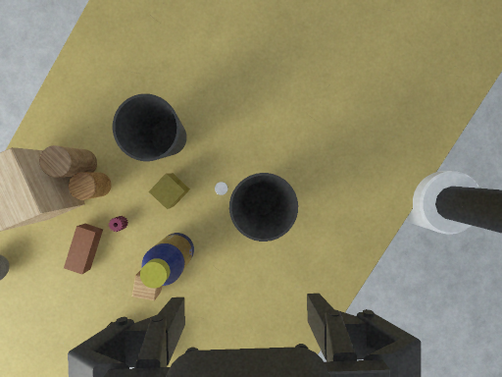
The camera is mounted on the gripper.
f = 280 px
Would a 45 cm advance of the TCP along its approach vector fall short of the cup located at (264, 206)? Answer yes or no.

no

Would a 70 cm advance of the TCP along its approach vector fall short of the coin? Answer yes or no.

no

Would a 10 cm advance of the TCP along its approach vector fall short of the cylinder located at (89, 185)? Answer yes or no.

yes

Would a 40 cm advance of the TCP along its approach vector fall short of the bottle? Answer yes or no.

no

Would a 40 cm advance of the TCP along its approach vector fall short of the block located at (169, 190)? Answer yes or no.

no

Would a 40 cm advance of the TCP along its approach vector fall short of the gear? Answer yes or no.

no

